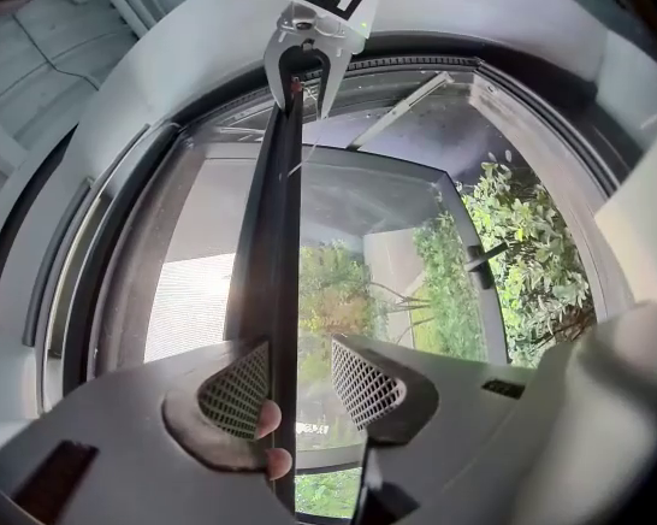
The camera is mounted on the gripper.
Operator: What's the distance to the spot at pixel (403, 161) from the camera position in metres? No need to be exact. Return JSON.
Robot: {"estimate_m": 0.48}
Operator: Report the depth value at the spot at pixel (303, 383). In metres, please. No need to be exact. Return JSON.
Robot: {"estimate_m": 0.27}
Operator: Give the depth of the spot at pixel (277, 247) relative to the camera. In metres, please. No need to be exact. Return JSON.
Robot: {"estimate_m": 0.12}
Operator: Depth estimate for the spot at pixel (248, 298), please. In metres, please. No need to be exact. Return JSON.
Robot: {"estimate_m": 0.11}
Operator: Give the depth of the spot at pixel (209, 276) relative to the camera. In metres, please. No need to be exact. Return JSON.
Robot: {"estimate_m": 0.29}
